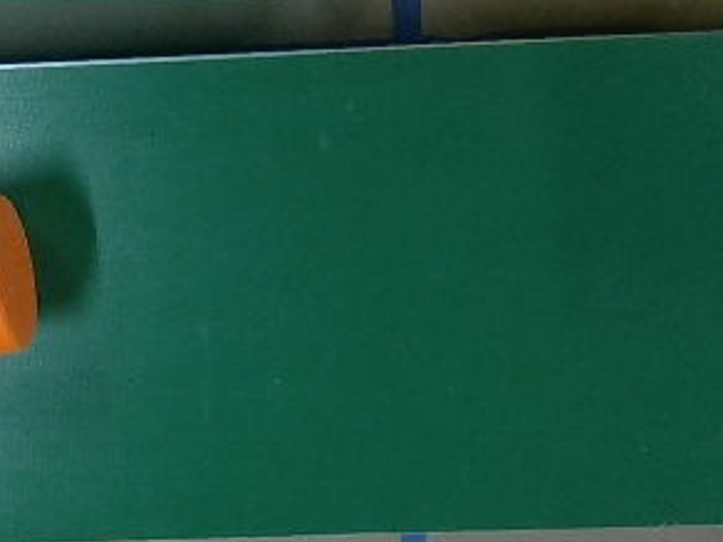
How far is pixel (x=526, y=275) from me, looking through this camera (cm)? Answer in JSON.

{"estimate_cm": 35.2}

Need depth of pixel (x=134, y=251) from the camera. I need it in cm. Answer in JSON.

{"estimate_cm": 34.5}

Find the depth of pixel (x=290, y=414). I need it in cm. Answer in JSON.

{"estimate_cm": 35.4}

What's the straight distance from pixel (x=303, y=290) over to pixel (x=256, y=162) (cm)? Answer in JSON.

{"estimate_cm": 4.2}

